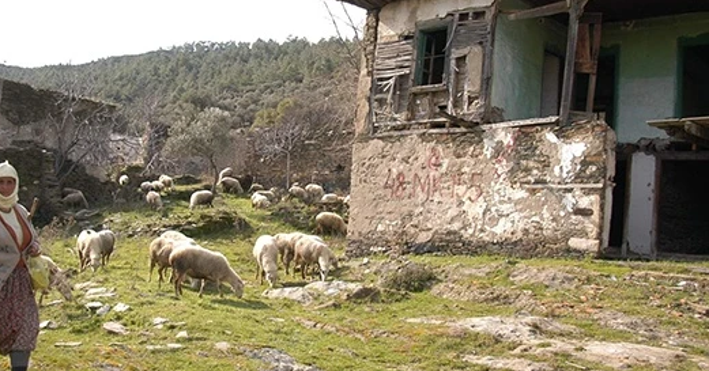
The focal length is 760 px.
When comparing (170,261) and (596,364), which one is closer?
(596,364)

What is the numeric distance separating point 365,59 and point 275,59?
170 ft

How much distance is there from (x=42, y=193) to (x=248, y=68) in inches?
1614

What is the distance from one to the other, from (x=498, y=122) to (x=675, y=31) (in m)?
5.23

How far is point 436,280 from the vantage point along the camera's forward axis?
43.0ft

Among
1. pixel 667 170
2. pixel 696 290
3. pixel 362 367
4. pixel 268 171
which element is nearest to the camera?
pixel 362 367

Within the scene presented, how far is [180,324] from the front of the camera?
851 centimetres

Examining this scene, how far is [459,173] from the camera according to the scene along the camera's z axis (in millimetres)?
15780

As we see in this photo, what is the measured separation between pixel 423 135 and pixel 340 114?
20332 mm

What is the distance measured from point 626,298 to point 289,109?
31.2 metres

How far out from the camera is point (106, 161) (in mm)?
29932

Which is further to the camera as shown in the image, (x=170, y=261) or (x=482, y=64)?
(x=482, y=64)

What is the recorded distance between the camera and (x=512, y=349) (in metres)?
8.52

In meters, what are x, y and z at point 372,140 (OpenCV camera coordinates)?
(0.40, -1.03, 17.43)

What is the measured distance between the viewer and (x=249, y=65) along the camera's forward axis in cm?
6648

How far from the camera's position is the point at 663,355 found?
8350mm

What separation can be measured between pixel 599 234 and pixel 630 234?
3.85m

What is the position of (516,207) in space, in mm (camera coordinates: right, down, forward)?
(3123, 420, 14746)

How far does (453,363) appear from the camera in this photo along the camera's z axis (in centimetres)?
792

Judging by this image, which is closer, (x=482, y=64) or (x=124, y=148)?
(x=482, y=64)

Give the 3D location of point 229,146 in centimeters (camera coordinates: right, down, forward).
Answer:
(-608, -192, 3658)

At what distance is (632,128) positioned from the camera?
1760cm

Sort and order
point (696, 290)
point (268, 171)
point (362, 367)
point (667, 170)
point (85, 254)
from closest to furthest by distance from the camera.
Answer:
1. point (362, 367)
2. point (696, 290)
3. point (85, 254)
4. point (667, 170)
5. point (268, 171)
